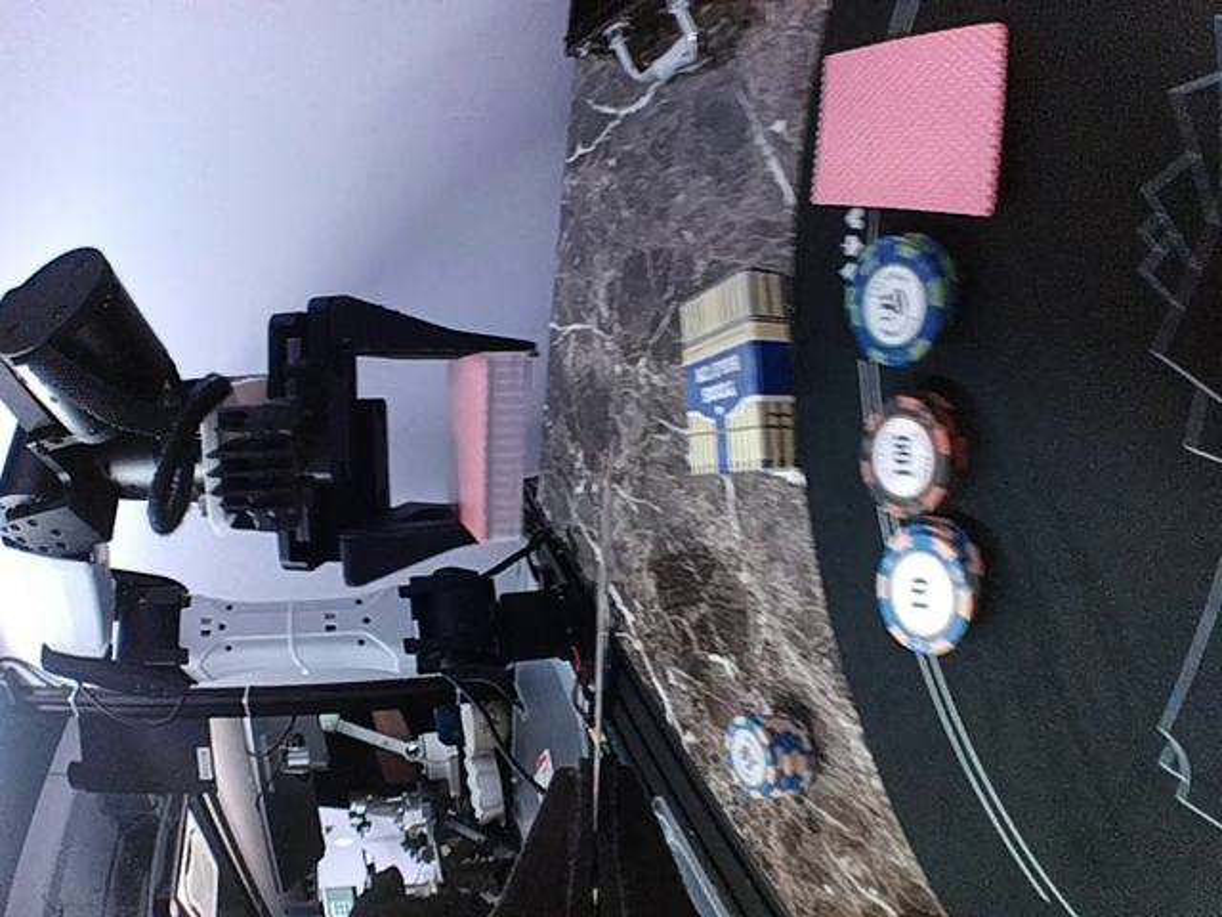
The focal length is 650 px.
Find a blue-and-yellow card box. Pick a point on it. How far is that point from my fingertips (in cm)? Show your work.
Where the fingertips would meet: pixel (595, 791), depth ≈ 9.4 cm
Blue-and-yellow card box: pixel (736, 325), depth ≈ 28.5 cm
Ahead = object depth − fingertip depth = 28.5 − 9.4 = 19.1 cm
Right of the fingertips ≈ 6.4 cm
Down from the fingertips ≈ -11.2 cm
Distance = √(ahead² + right² + down²) = √(19.1² + 6.4² + (-11.2)²) = 23.0 cm
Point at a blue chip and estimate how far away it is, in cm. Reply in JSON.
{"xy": [902, 297], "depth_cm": 18.9}
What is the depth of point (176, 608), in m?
0.445
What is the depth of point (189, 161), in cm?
49.9
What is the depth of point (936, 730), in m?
0.194
